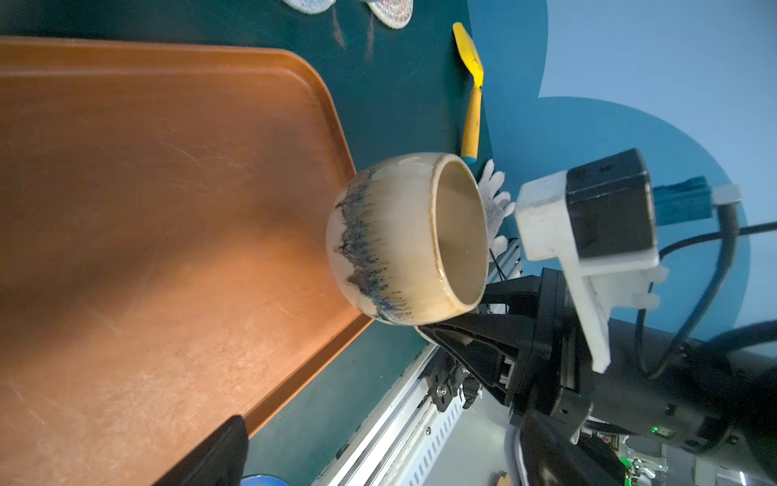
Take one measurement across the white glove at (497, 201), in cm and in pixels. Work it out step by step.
Actual size ~ 15.9 cm
Edge pixels: (490, 160), (506, 248)
Size in pixels = sqrt((506 - 490)**2 + (248 - 160)**2) = 89 px
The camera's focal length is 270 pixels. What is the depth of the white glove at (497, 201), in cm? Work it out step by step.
Depth = focal length * actual size / size in pixels = 270 * 15.9 / 89 = 48.2 cm
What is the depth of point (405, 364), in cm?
32.4
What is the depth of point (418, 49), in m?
0.34
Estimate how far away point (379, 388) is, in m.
0.29
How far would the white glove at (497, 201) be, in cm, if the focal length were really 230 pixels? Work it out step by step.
Depth = focal length * actual size / size in pixels = 230 * 15.9 / 89 = 41.1 cm
